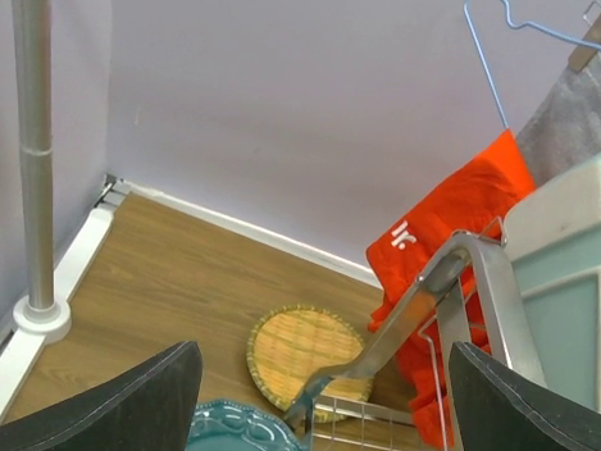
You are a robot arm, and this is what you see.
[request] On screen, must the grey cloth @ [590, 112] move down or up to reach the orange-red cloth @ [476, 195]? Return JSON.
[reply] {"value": "down"}
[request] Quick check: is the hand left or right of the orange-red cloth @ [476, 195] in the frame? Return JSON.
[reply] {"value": "left"}
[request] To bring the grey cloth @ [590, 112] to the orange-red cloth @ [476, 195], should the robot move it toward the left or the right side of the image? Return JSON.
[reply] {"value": "left"}
